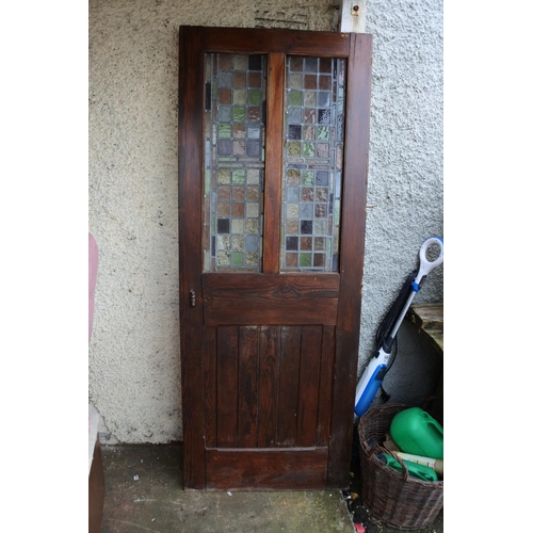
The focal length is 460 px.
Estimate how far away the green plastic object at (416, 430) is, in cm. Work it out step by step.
Edge pixels: (389, 432), (443, 432)
Actual span ≈ 28.2 cm
Apparent span = 443 - 389 = 54 px
Distance = focal length · actual span / apparent span = 460 · 28.2 / 54 = 240.2 cm
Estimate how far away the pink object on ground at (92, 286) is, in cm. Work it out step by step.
Edge pixels: (90, 233), (90, 338)
Actual span ≈ 29.7 cm
Apparent span = 338 - 233 = 105 px
Distance = focal length · actual span / apparent span = 460 · 29.7 / 105 = 130.1 cm
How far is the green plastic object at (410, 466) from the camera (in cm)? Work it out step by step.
Edge pixels: (383, 460), (438, 477)
Actual span ≈ 28.0 cm
Apparent span = √((438 - 383)² + (477 - 460)²) = 58 px
Distance = focal length · actual span / apparent span = 460 · 28.0 / 58 = 222.1 cm
